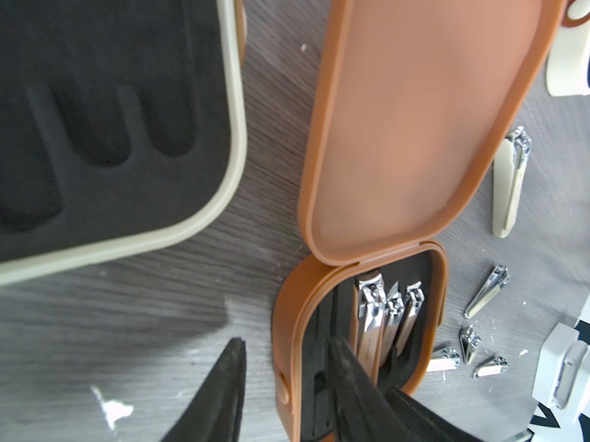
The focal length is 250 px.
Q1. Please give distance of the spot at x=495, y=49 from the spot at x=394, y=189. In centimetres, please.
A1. around 6.2 cm

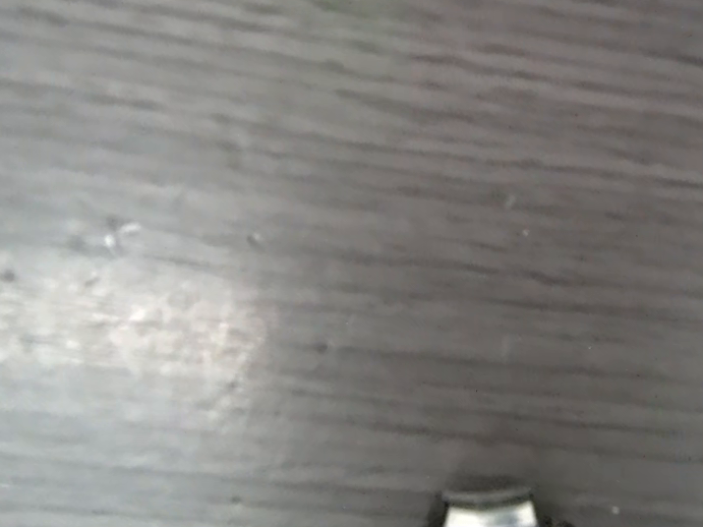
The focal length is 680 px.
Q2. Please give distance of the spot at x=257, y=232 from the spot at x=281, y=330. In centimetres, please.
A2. around 1.2 cm

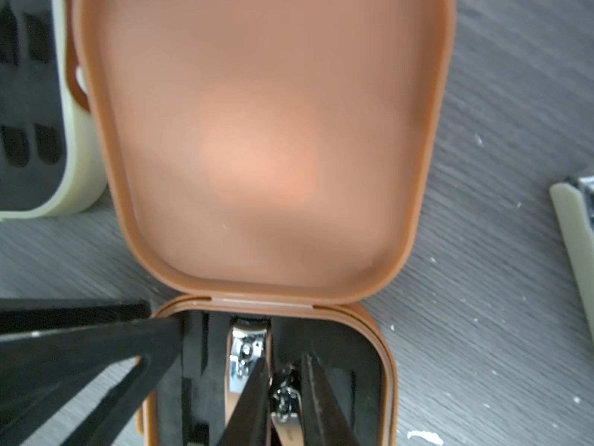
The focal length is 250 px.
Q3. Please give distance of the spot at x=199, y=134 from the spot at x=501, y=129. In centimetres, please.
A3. around 11.5 cm

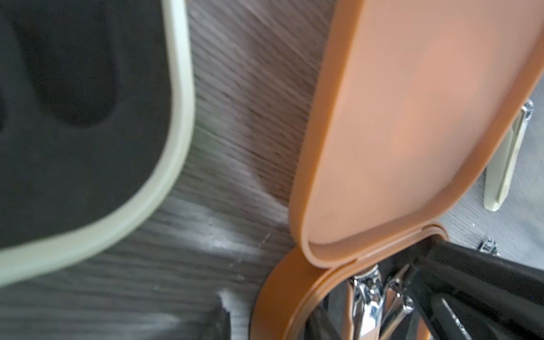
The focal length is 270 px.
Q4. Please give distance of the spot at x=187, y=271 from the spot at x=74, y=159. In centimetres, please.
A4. around 4.8 cm

